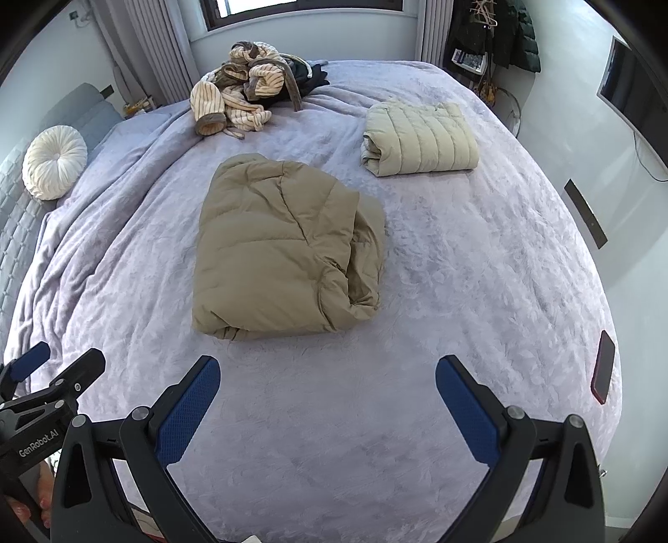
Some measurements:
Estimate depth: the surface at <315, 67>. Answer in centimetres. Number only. 82.5
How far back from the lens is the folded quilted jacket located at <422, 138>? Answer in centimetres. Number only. 47.2
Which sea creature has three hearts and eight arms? An octopus
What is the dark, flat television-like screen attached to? It is mounted on the white wall on the right.
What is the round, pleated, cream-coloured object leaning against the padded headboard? A cushion
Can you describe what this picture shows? A wide-angle view of a bedroom shows a bed with a pale lilac cover, folded puffy garments and a pile of clothes on it, with dark gripper jaws in the foreground.
